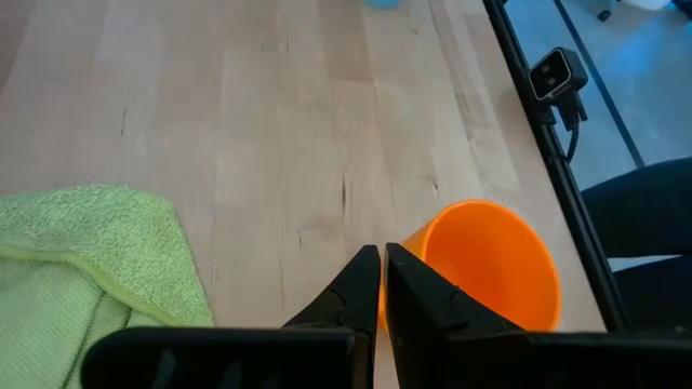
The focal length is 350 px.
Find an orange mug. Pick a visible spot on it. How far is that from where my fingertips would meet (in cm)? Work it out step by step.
Where the fingertips would meet: pixel (381, 260), depth ~ 11.0 cm
Orange mug: pixel (488, 265), depth ~ 23.4 cm
Ahead = object depth - fingertip depth = 23.4 - 11.0 = 12.4 cm
Right of the fingertips ~ 8.3 cm
Down from the fingertips ~ 2.5 cm
Straight-line distance = sqrt(ahead**2 + right**2 + down**2) = sqrt(12.4**2 + 8.3**2 + 2.5**2) = 15.1 cm
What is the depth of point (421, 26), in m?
0.405
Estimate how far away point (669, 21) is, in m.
2.493
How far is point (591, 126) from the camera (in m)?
1.685
